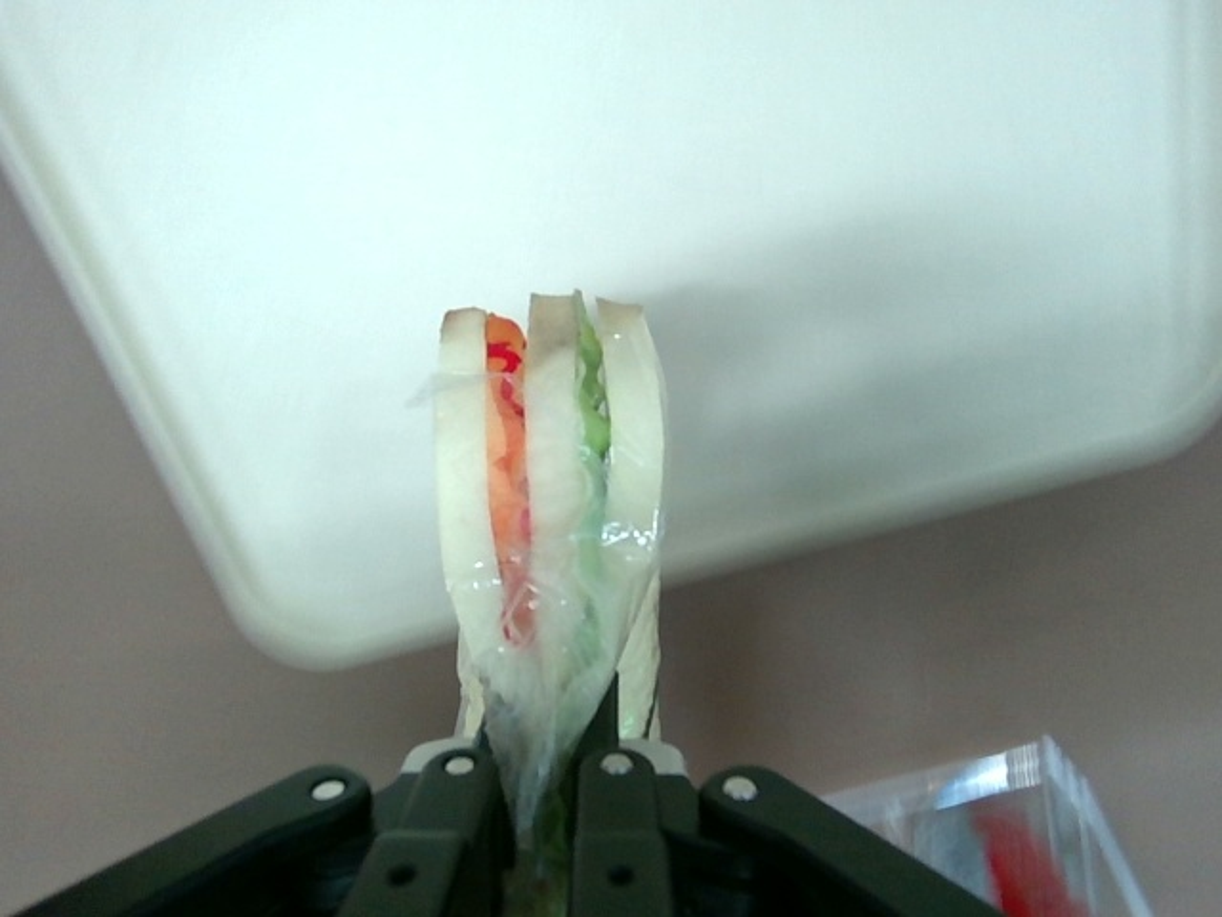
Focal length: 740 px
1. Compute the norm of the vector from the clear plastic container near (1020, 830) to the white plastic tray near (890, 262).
around 24.5cm
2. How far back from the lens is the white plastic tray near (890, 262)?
around 25.7cm
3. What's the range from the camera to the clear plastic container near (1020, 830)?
around 31.4cm
